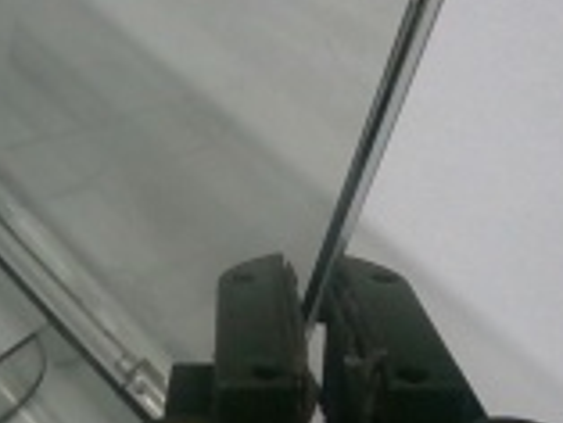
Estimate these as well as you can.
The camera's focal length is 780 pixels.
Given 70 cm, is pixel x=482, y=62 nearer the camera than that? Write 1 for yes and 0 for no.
1
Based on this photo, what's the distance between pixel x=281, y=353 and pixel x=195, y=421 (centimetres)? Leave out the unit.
1.5
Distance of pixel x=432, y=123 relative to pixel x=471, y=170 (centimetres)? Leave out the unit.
2.2
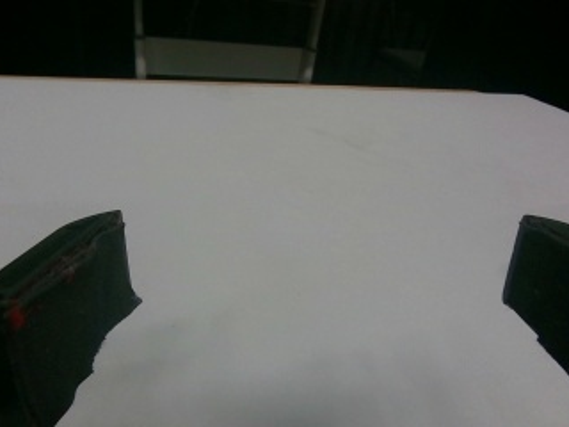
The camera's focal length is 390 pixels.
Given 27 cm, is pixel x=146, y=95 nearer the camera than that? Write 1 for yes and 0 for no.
0
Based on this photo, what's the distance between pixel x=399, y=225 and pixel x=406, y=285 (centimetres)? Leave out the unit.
5.5
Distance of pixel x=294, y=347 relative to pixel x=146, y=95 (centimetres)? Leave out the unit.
29.9
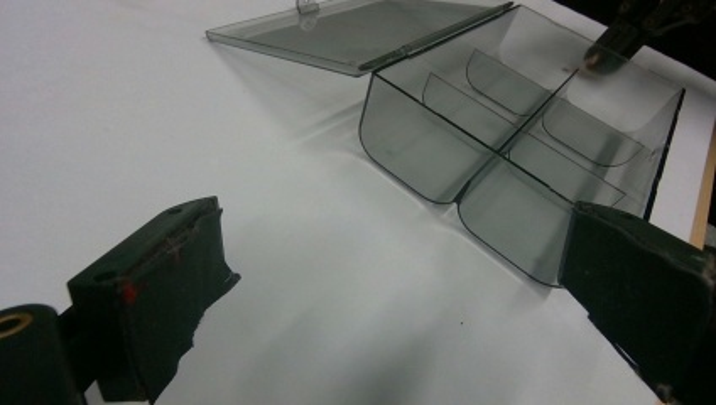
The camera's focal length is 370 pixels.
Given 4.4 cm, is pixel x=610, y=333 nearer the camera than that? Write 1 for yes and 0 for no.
0
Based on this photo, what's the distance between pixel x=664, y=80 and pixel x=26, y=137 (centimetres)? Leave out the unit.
35.2
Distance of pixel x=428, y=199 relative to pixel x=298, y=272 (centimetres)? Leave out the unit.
7.4
